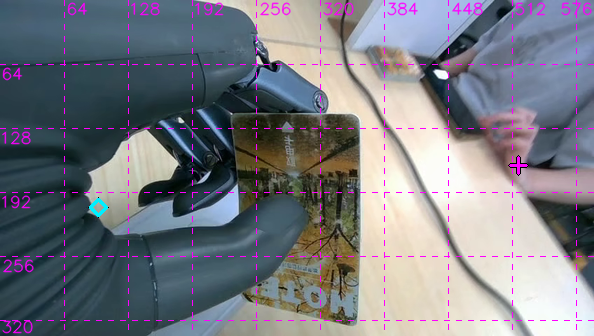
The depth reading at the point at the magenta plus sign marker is 18.9 in.
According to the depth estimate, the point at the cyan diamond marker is 7.4 in from the camera.
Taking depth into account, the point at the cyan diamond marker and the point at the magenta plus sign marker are 22.0 in apart.
